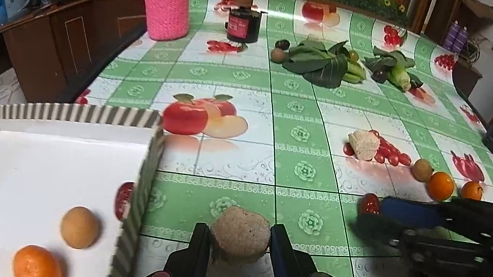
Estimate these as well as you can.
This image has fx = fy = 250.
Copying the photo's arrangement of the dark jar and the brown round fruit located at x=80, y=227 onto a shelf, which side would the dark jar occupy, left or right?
right
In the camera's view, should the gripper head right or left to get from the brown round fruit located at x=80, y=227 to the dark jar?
right
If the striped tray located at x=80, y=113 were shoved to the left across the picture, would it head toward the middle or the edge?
the edge
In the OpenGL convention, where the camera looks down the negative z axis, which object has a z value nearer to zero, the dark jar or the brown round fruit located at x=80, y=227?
the brown round fruit
